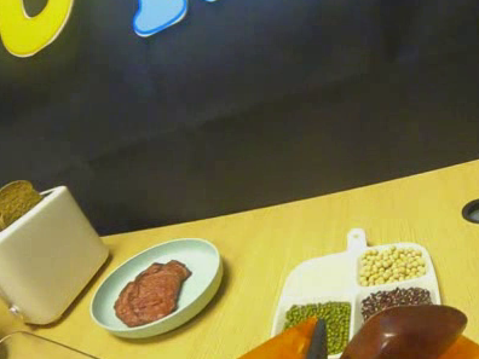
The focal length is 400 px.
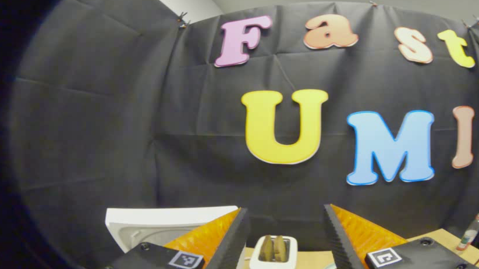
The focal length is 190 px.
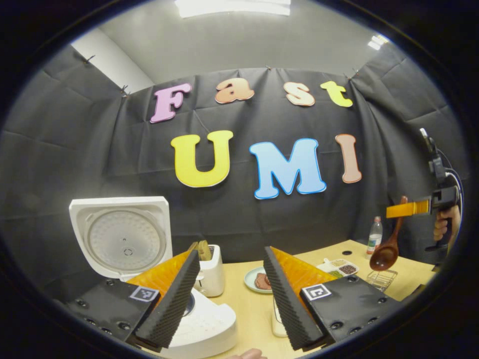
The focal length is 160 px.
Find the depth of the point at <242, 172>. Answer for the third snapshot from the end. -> 62.9 cm.
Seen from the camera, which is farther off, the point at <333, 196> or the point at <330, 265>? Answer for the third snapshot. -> The point at <333, 196>.
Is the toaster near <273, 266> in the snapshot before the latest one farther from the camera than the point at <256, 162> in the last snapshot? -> Nope.
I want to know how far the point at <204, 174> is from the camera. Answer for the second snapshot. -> 82.9 cm.
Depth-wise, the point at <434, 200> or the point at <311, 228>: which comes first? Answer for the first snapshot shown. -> The point at <434, 200>.
